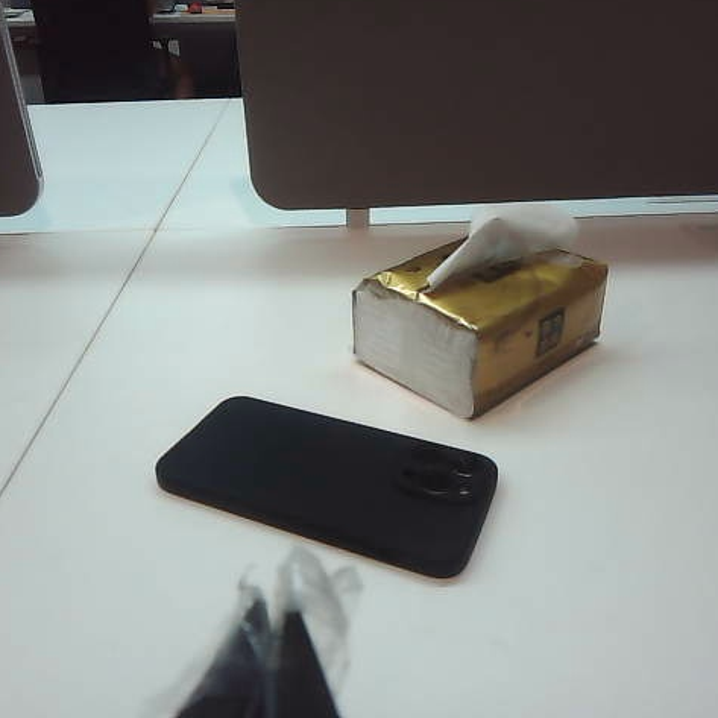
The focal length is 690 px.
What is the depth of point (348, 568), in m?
0.299
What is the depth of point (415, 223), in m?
0.689
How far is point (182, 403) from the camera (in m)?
0.417
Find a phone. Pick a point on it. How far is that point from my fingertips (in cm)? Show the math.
Where the fingertips would meet: at (271, 631), depth ≈ 9.5 cm
Phone: at (403, 501), depth ≈ 32.1 cm
Forward = object depth − fingertip depth = 32.1 − 9.5 = 22.6 cm
Right of the fingertips ≈ 3.9 cm
Down from the fingertips ≈ 3.0 cm
Total distance = √(forward² + right² + down²) = √(22.6² + 3.9² + 3.0²) = 23.1 cm
